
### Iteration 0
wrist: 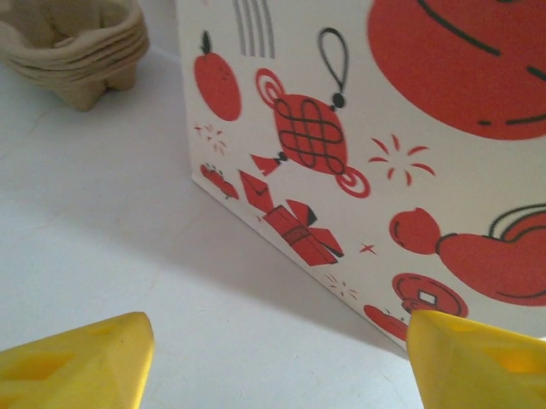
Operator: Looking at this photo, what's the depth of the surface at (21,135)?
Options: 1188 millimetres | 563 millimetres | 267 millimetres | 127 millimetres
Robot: 267 millimetres
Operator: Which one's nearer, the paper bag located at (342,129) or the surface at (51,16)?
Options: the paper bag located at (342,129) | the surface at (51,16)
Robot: the paper bag located at (342,129)
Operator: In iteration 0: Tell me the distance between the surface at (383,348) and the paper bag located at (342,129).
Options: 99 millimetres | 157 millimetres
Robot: 157 millimetres
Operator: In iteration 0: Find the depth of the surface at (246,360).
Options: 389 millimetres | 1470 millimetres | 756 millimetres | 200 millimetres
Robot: 200 millimetres

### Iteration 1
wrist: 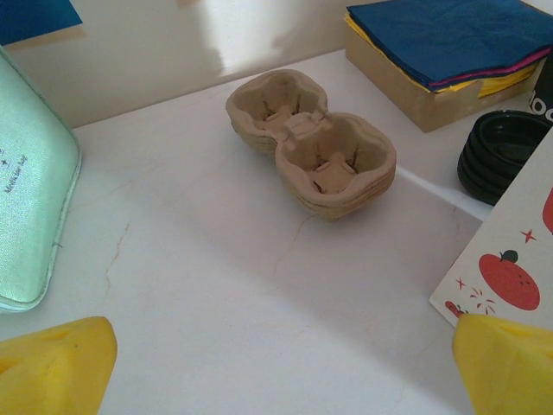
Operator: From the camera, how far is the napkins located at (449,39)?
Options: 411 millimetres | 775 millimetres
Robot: 411 millimetres
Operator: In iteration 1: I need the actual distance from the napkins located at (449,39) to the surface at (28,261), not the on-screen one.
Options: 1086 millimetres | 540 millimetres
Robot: 540 millimetres
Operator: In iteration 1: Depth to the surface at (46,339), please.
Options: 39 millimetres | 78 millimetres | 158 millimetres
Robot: 78 millimetres

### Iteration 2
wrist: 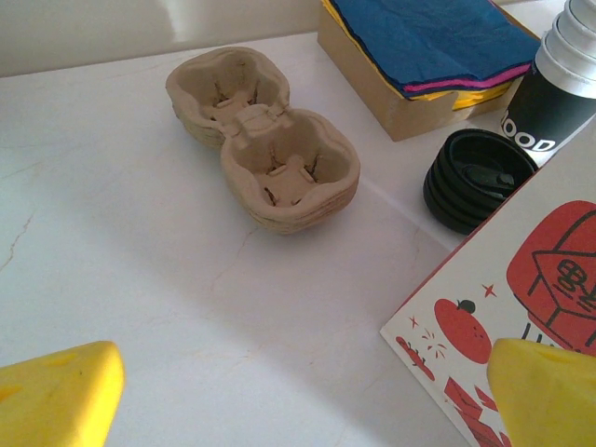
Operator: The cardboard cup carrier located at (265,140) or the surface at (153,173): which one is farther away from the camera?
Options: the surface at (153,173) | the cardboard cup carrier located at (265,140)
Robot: the surface at (153,173)

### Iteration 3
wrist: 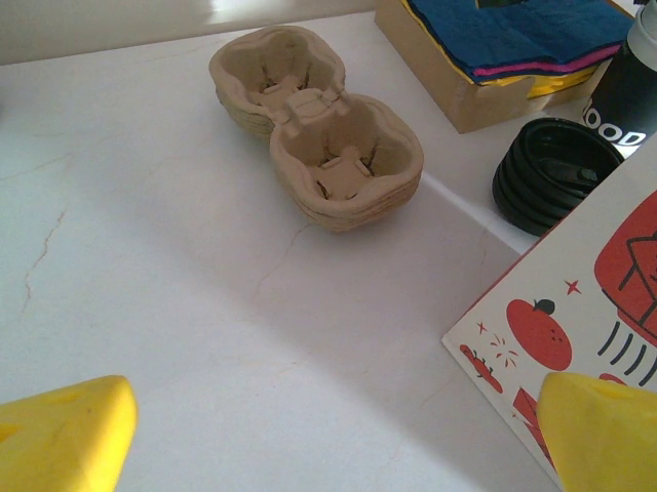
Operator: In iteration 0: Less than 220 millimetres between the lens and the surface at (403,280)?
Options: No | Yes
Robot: Yes
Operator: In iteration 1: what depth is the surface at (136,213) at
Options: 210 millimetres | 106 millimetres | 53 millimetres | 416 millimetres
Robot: 416 millimetres

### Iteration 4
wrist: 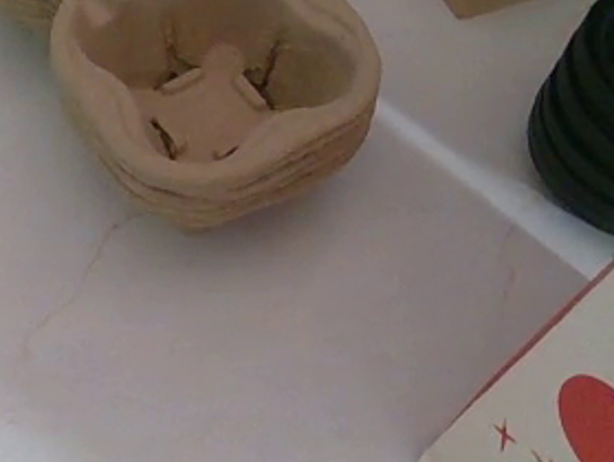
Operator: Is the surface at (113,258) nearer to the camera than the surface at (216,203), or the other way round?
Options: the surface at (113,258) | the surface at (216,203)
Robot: the surface at (216,203)
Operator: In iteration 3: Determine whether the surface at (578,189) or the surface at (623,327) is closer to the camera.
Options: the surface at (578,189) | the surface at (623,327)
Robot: the surface at (623,327)
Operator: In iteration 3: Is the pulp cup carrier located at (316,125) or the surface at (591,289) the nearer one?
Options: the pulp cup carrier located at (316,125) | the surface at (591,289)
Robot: the surface at (591,289)
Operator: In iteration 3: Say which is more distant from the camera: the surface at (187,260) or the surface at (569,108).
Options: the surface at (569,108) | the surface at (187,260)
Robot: the surface at (569,108)
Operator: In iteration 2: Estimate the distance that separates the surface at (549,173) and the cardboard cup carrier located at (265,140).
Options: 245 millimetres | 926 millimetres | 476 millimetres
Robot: 245 millimetres
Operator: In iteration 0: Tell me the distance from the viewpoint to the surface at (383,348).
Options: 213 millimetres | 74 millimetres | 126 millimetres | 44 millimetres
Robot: 213 millimetres
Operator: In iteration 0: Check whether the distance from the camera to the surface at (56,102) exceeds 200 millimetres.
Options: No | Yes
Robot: Yes
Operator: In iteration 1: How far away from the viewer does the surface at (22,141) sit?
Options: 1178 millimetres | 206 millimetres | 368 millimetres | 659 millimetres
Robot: 368 millimetres
